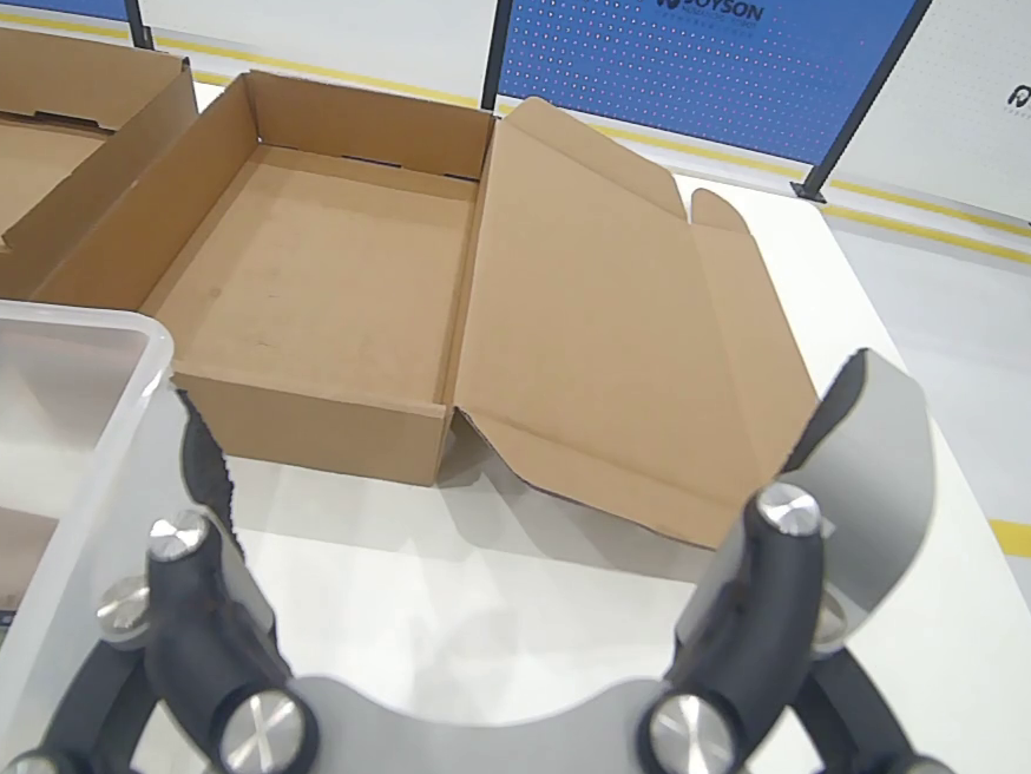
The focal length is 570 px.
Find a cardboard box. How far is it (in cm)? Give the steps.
Location: (355, 267)
Opposite edges: (96, 221), (799, 356)
Apparent size = √((799 - 96)² + (356 - 221)²) = 716 px
Physical size ≈ 48.2 cm
Distance = focal length × physical size / apparent size = 570 × 48.2 / 716 = 38.4 cm
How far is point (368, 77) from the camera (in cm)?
237.0
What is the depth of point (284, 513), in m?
0.287
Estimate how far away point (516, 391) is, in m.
0.285
